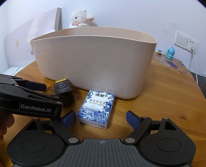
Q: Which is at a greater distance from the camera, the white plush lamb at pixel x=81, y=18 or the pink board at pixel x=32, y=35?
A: The pink board.
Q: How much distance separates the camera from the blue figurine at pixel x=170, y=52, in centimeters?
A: 40.2 centimeters.
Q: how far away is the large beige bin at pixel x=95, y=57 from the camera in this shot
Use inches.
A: 5.3 inches.
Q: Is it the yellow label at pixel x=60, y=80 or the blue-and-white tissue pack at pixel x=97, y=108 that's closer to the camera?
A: The blue-and-white tissue pack.
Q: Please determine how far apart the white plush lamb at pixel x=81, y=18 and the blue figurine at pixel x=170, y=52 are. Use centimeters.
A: 52.8 centimeters.
